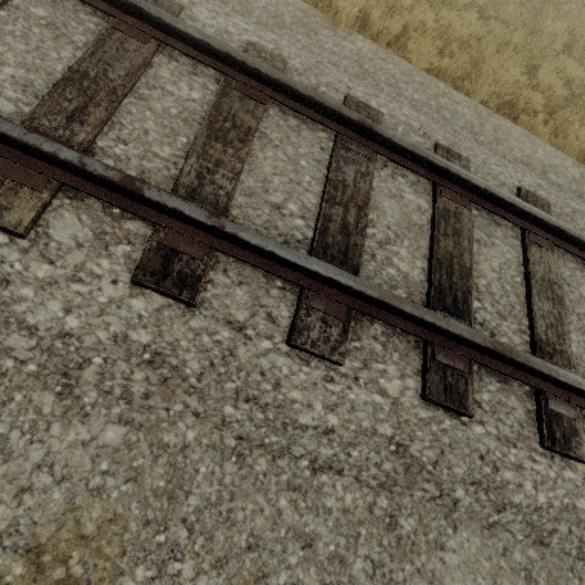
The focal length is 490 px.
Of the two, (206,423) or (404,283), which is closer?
(206,423)

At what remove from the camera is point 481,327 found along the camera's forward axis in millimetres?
3823

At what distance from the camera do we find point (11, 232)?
2603 mm

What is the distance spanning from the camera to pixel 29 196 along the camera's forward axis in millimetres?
2687

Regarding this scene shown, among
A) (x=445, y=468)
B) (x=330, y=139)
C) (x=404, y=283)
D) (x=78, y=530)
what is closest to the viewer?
(x=78, y=530)

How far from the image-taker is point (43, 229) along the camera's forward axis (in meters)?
2.70

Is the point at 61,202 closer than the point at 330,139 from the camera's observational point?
Yes

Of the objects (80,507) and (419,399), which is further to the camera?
(419,399)

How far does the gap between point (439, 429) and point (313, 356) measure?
3.15 ft

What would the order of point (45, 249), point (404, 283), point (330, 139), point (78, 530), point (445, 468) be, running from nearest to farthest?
point (78, 530) → point (45, 249) → point (445, 468) → point (404, 283) → point (330, 139)

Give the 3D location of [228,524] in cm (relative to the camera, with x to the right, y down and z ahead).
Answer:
(-33, 117, 270)

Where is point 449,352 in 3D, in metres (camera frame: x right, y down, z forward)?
(1.10, 0.39, 3.51)

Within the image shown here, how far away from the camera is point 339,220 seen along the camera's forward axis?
3.58 meters

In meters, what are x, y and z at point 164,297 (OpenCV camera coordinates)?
(-0.75, 0.01, 2.86)

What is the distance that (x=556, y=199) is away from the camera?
5.08m

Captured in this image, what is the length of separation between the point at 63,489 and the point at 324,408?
1421mm

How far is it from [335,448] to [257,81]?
9.07ft

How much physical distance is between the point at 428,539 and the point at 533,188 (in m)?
3.55

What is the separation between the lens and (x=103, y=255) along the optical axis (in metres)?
2.79

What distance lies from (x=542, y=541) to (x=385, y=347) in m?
1.61

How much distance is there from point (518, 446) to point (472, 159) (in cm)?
267

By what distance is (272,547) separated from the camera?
275cm

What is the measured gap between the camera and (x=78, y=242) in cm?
277
